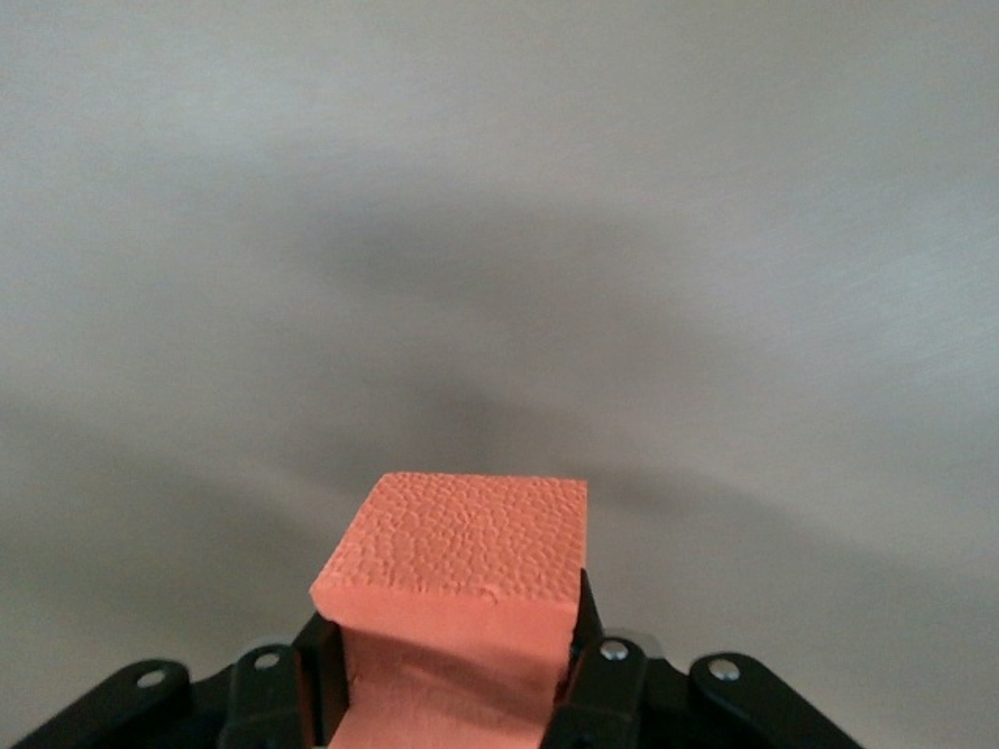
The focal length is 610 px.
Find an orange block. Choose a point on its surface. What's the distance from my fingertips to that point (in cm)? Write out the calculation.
Where the fingertips would meet: at (463, 596), depth: about 16.4 cm
Orange block: at (448, 584), depth: about 12.4 cm
Forward = object depth - fingertip depth = 12.4 - 16.4 = -4.0 cm
Right of the fingertips: about 0.0 cm
Down from the fingertips: about -1.7 cm
Distance = sqrt(forward^2 + right^2 + down^2) = sqrt((-4.0)^2 + 0.0^2 + (-1.7)^2) = 4.3 cm
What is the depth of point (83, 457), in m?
0.319
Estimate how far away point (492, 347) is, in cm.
25.0
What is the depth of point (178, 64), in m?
0.264
